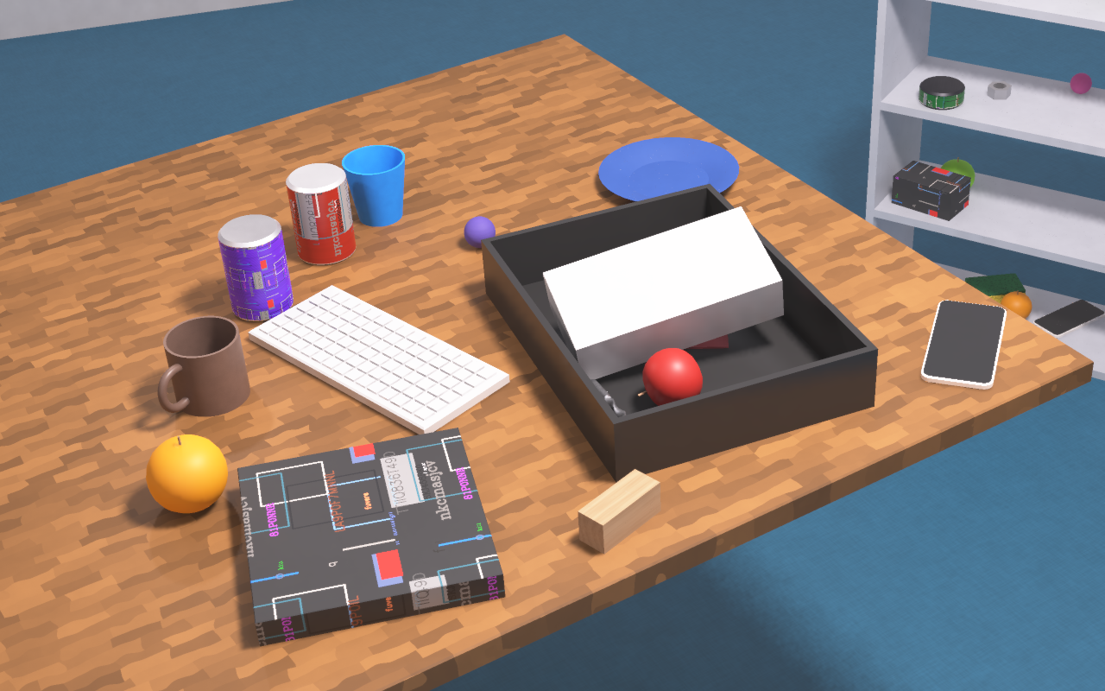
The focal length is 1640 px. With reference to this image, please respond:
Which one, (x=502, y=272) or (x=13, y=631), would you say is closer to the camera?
(x=13, y=631)

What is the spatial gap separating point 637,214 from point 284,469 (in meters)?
0.573

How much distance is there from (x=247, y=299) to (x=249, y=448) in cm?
24.9

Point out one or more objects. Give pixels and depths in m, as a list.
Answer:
- plate (666, 167): 2.209 m
- phone (964, 345): 1.821 m

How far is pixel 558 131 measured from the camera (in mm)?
2324

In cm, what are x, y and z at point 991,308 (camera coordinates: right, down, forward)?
(50.3, -4.2, 187.7)

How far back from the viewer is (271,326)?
6.285 ft

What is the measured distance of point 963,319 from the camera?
1.863 meters

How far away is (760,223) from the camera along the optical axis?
2082 mm

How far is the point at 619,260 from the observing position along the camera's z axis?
1822 mm

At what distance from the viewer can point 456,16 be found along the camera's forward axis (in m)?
4.882

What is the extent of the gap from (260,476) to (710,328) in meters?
0.511

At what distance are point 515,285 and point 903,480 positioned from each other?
1366mm

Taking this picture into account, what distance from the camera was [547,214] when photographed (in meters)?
2.131

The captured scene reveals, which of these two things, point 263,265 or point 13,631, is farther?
point 263,265

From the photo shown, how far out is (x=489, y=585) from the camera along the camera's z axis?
1.525 m

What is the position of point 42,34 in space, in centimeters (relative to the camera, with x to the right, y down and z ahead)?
(-154.1, -94.1, 495.2)

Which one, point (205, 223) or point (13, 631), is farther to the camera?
point (205, 223)
